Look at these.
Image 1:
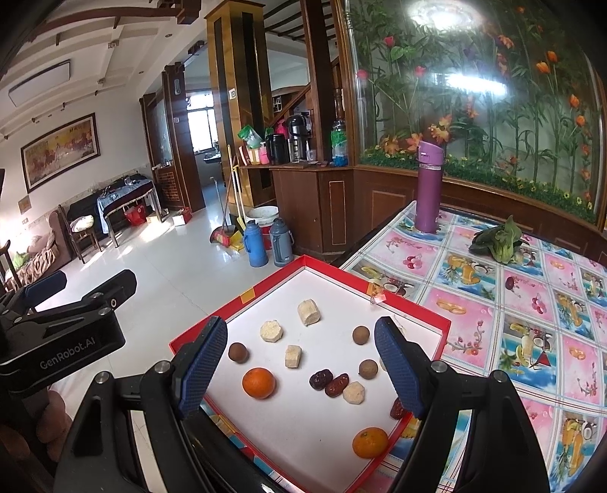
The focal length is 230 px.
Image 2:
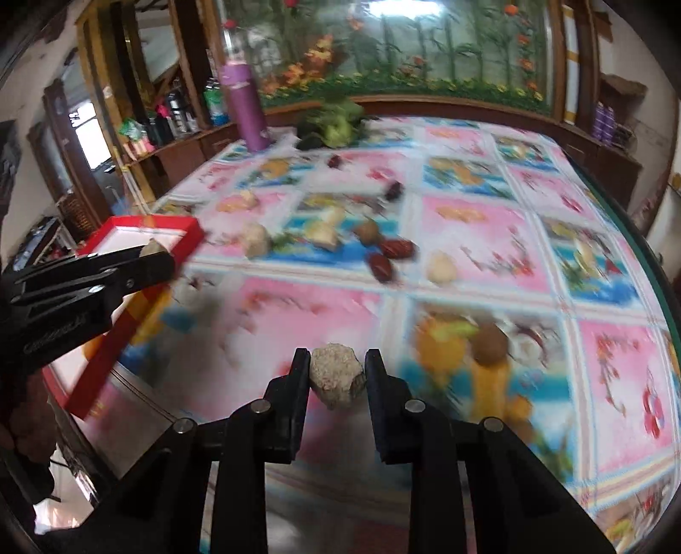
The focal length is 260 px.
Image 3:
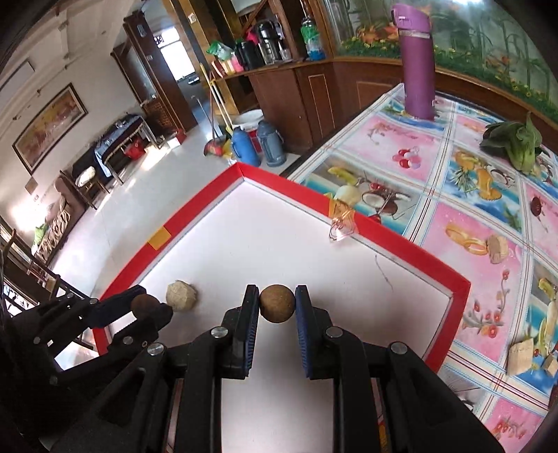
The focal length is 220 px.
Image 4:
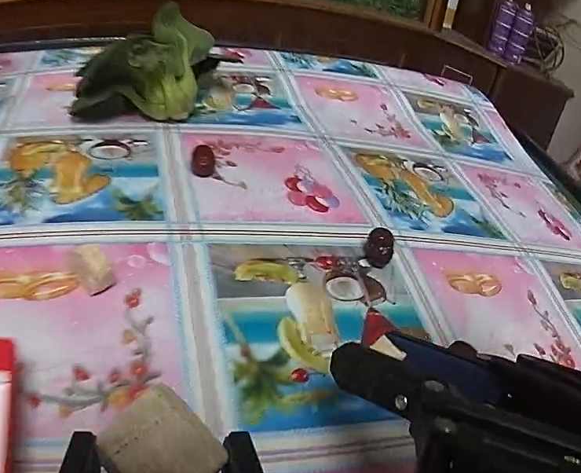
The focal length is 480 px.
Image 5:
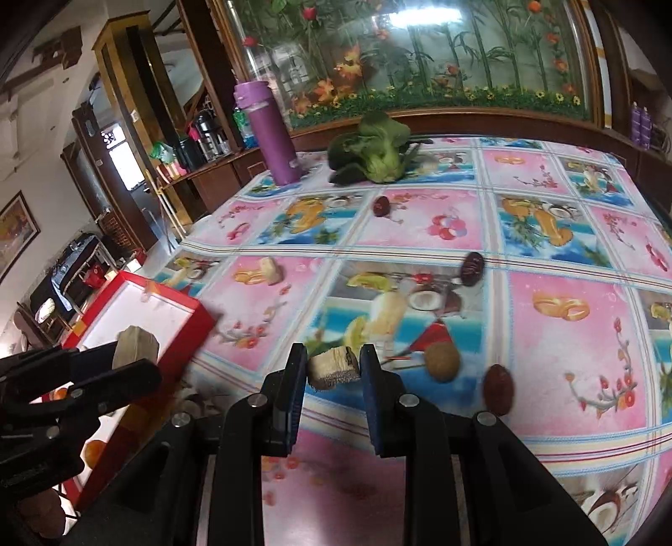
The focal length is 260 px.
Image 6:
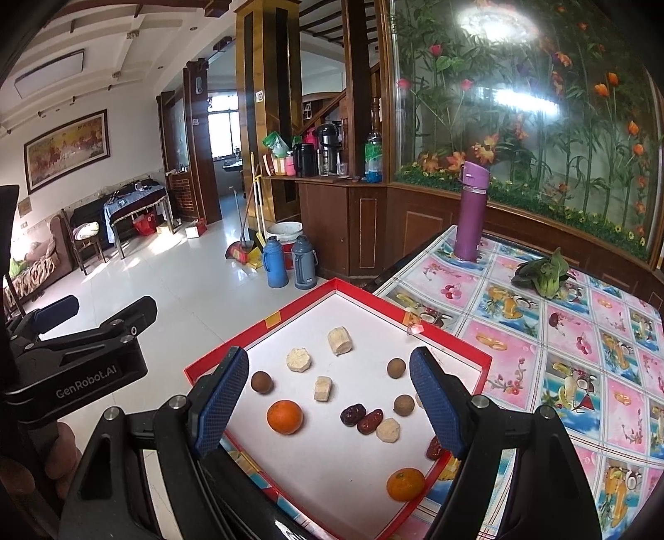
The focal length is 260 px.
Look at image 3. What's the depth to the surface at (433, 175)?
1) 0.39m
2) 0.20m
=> 2
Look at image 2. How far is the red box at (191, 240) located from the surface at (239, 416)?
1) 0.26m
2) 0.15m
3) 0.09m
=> 1
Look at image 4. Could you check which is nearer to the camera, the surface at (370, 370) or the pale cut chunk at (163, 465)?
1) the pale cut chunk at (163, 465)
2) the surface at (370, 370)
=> 1
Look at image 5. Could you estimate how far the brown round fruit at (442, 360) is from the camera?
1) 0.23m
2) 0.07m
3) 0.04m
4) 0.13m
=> 4
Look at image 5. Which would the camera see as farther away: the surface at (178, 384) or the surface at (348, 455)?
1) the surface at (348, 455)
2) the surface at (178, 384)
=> 2
